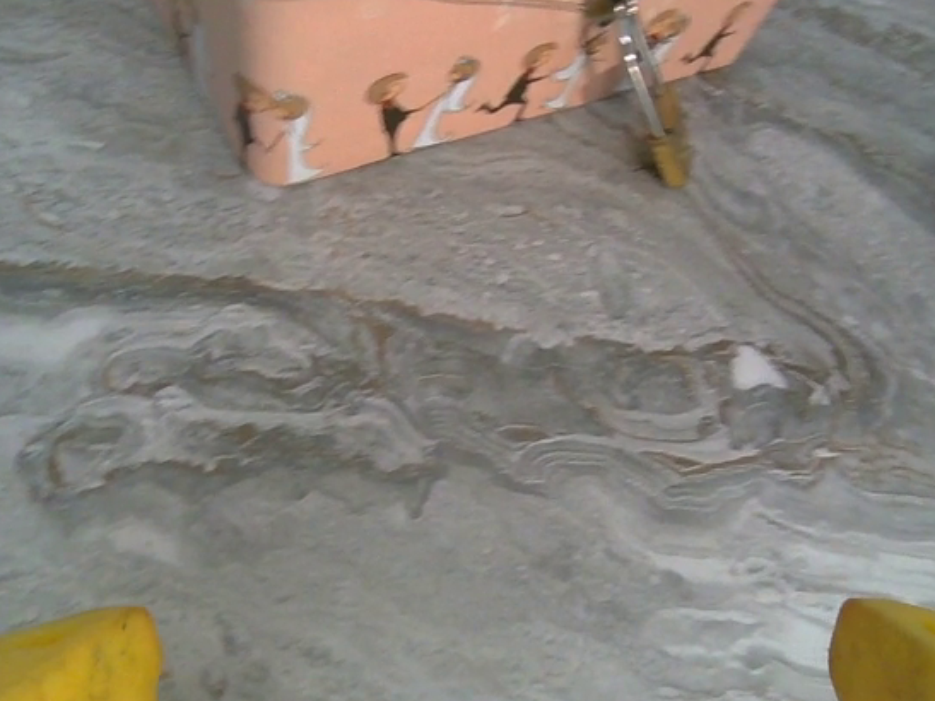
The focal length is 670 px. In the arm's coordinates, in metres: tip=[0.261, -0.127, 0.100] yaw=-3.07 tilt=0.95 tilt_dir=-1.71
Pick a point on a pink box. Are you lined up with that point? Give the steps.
Pink box: at (330, 76)
Going straight down, the gripper lands at: (394, 681)
Offset right in the image: about -0.035 m
Offset up in the image: about 0.151 m
Image right, in the arm's axes = (cos(yaw), sin(yaw)) = (cos(-3.07), sin(-3.07)) = (-0.997, -0.072)
Image up, in the arm's axes = (-sin(yaw), cos(yaw)) = (0.072, -0.997)
Move = offset right * image right + offset up * image up = -0.035 * (-0.997, -0.072) + 0.151 * (0.072, -0.997) = (0.046, -0.148) m
New position = tip + move = (0.261, -0.127) + (0.046, -0.148) = (0.307, -0.275) m
Length of the move = sqrt(0.046^2 + (-0.148)^2) = 0.155 m
Lined up (within 0.02 m)? 0.155 >= 0.02, so no
